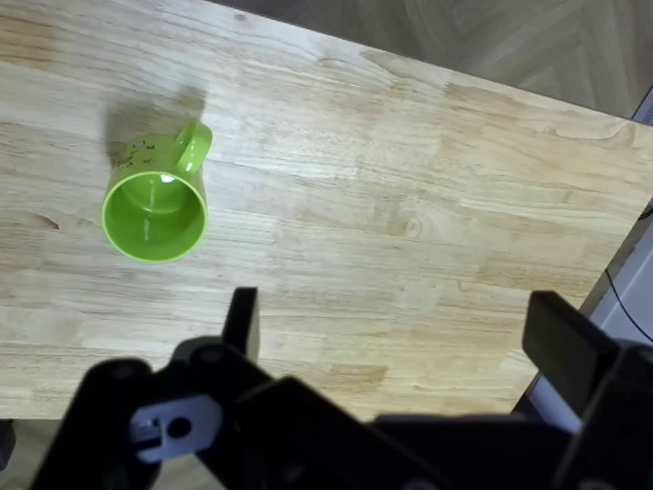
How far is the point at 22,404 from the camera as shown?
23.20 inches

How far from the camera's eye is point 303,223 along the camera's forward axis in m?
0.56

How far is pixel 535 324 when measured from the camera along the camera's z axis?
15.8cm

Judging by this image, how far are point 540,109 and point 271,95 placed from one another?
29.9cm

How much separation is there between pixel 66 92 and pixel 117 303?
234mm

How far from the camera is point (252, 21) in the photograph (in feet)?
1.44

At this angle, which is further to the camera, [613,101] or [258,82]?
[613,101]

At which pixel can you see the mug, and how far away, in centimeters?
[156, 218], 48.3 centimeters

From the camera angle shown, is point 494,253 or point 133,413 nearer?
point 133,413

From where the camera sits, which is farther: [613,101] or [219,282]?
[613,101]

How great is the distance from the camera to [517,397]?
825mm

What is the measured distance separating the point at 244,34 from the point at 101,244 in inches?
10.08

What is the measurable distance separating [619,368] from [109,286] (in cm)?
52.1

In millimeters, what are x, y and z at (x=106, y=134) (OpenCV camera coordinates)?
(-205, -103, 455)

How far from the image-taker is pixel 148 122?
460 mm

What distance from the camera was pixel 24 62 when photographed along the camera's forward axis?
1.343 feet

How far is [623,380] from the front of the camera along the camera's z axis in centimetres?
10.3

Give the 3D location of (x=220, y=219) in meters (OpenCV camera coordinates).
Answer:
(-0.114, -0.027, 0.528)
